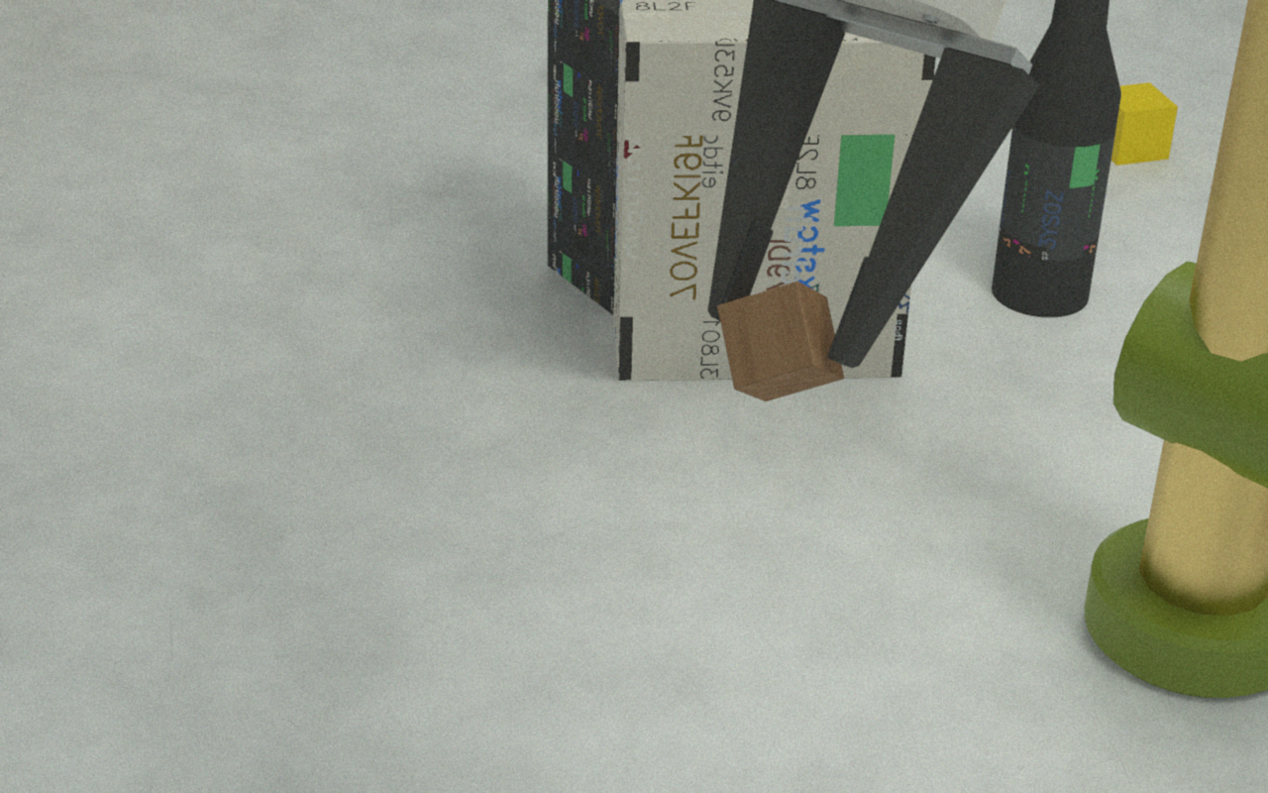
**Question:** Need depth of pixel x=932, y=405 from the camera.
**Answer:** 122.1cm

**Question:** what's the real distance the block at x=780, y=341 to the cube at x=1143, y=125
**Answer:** 87.7cm

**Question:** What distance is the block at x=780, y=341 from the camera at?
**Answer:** 66.2cm

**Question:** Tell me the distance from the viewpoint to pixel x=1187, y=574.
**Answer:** 100.5cm

